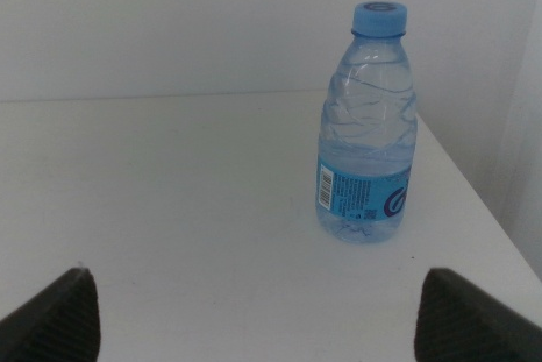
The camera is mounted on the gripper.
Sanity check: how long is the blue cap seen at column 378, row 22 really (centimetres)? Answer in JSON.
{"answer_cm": 3.0}
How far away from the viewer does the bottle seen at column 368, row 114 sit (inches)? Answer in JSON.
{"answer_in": 13.4}
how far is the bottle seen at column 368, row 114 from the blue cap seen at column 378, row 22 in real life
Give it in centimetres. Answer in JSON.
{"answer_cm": 5.9}
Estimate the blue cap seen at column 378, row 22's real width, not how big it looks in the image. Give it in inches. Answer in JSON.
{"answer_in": 0.8}
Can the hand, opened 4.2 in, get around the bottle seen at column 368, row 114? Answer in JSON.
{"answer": true}
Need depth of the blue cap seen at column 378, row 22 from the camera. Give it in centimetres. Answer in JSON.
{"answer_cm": 31.1}
